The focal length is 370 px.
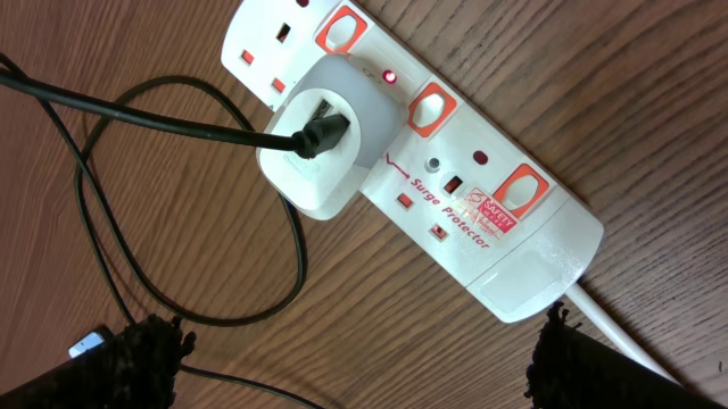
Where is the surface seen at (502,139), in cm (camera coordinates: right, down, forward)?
(6.2, -2.8, 16.2)

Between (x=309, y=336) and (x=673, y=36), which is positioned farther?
(x=309, y=336)

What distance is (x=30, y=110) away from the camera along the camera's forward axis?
0.983 feet

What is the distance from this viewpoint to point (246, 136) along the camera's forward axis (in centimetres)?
11.3

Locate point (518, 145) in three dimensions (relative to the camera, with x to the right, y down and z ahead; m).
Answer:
(0.071, -0.026, 0.166)

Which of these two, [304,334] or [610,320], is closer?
[610,320]

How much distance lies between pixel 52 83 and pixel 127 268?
15.7 cm

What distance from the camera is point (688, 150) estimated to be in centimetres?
15.6

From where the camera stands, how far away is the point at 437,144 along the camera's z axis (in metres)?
0.167

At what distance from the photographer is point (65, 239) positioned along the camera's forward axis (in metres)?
0.336

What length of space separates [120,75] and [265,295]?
0.608 feet

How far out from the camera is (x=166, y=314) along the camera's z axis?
1.036 feet

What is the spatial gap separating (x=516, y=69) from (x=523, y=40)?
13 millimetres

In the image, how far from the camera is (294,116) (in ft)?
0.490

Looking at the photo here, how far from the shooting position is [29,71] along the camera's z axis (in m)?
0.286

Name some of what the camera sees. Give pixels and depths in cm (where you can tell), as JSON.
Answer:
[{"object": "white adapter", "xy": [327, 189], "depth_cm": 15.4}, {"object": "small red light", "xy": [390, 77]}, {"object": "socket", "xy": [456, 194], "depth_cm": 17.0}]

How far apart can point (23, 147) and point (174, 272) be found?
0.178 m

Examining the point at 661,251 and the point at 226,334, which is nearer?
the point at 661,251
